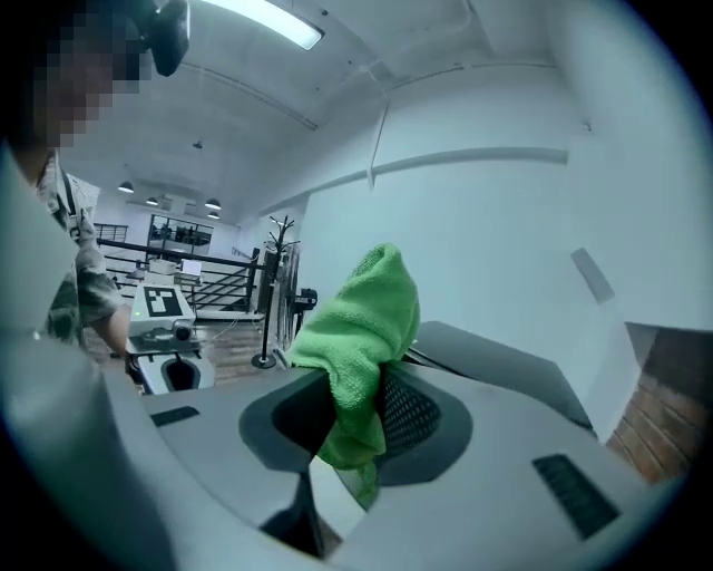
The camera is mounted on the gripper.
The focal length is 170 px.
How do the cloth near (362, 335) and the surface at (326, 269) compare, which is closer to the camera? the cloth near (362, 335)
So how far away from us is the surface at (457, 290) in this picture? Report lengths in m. 0.745 meters
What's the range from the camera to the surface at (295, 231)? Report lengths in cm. 218.2 centimeters
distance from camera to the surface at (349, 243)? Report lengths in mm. 1302 millimeters
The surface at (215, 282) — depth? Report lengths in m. 3.063 meters
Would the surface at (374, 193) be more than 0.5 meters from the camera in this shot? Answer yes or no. yes
